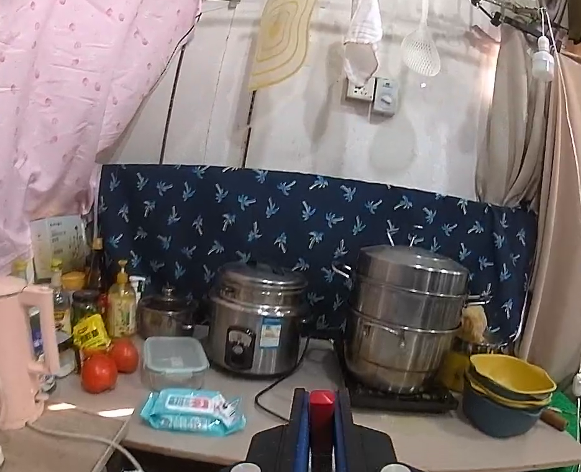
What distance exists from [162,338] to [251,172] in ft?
1.775

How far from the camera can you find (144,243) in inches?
46.96

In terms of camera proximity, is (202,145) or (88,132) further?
(202,145)

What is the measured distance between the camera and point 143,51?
105.5 centimetres

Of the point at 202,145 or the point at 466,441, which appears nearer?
the point at 466,441

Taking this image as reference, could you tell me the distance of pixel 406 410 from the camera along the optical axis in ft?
2.645

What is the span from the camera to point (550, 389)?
2.295 ft

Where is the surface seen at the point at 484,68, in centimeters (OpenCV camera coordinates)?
(71.2, -67.2, 122.9)

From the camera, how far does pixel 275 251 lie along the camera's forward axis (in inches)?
45.72

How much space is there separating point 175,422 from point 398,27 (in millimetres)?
1394

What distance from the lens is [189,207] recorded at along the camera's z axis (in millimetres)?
1158

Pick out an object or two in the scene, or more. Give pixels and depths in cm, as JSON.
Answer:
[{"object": "rice cooker", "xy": [255, 325], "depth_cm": 87.7}, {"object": "steamer pot", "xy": [407, 318], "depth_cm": 79.3}, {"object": "counter", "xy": [476, 449], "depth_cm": 66.5}]

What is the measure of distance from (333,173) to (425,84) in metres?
0.475

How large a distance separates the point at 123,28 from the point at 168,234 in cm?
66.6

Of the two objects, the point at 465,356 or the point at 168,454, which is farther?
the point at 465,356

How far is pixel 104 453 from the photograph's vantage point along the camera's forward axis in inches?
19.41

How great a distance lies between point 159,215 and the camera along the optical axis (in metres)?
1.167

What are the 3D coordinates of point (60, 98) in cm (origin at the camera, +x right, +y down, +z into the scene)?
(-60.3, -38.5, 83.2)
